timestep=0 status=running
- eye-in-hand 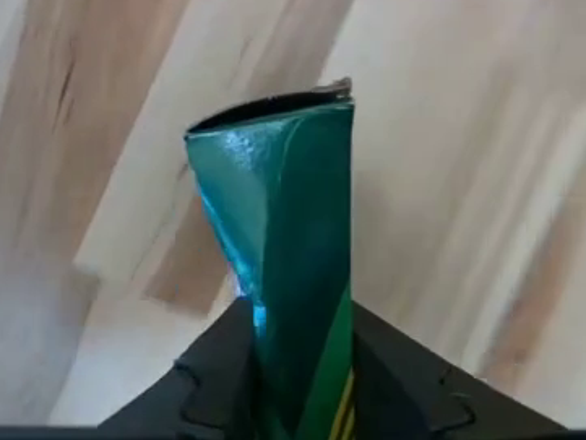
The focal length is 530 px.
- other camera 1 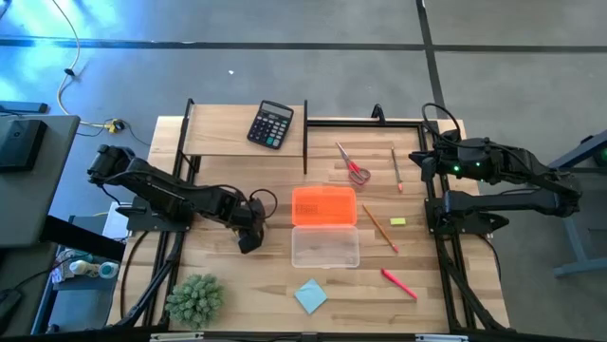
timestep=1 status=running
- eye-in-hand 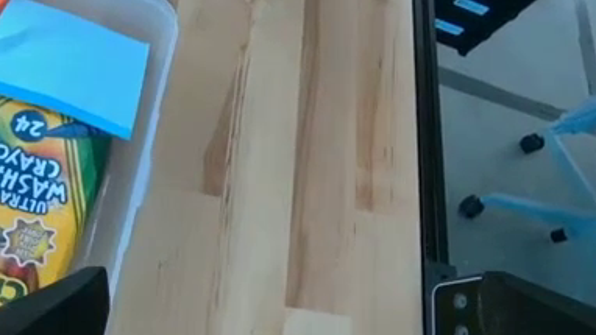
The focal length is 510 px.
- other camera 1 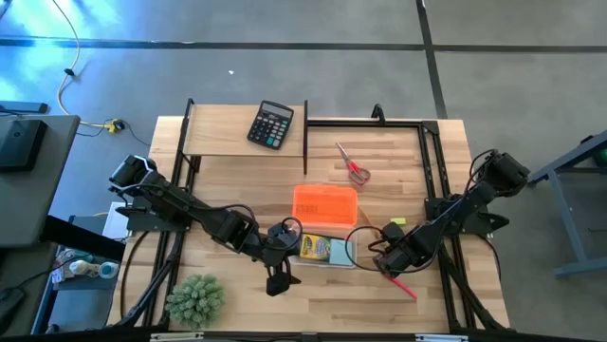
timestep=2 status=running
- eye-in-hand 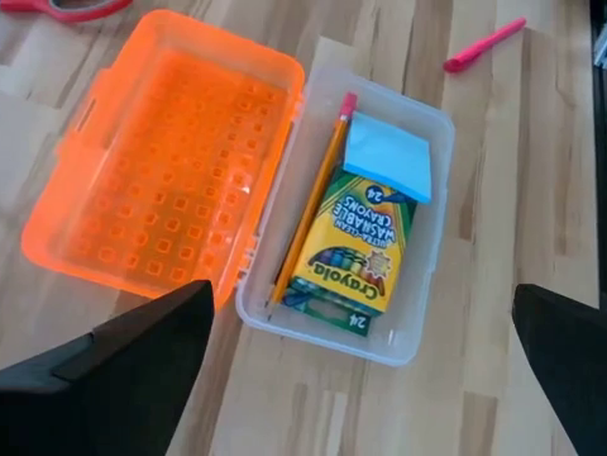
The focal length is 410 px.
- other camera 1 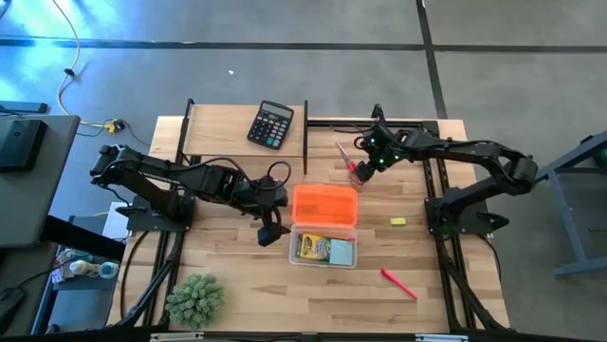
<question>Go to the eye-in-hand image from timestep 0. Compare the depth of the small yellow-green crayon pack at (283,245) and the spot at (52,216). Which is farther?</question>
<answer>spot at (52,216)</answer>
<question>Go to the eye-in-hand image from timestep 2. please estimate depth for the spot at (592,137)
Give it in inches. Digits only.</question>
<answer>16.8</answer>
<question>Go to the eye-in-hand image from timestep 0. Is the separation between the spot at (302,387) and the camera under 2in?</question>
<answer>nope</answer>
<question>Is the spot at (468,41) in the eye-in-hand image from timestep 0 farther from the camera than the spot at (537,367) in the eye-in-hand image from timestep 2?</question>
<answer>yep</answer>
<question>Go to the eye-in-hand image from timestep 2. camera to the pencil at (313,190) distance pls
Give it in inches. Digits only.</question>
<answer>12.8</answer>
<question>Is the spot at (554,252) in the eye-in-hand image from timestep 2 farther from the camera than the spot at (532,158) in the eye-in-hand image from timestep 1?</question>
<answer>nope</answer>
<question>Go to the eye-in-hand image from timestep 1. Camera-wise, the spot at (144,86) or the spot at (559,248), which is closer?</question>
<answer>spot at (144,86)</answer>
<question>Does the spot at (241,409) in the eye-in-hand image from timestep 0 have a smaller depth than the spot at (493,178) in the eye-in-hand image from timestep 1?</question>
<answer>yep</answer>
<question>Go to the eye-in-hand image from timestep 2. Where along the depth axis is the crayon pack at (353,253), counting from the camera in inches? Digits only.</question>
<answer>11.8</answer>
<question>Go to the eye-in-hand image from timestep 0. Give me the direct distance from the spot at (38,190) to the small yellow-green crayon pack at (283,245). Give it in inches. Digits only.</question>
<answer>4.1</answer>
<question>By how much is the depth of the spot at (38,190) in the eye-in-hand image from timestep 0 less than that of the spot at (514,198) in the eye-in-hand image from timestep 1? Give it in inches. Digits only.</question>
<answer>56.3</answer>
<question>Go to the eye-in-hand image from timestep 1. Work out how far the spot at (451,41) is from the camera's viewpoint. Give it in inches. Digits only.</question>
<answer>27.8</answer>
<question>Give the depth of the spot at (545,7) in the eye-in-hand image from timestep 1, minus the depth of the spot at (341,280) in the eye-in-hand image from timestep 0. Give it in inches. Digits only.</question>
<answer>84.2</answer>
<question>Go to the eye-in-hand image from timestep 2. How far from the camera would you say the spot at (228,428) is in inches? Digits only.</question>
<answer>11.1</answer>
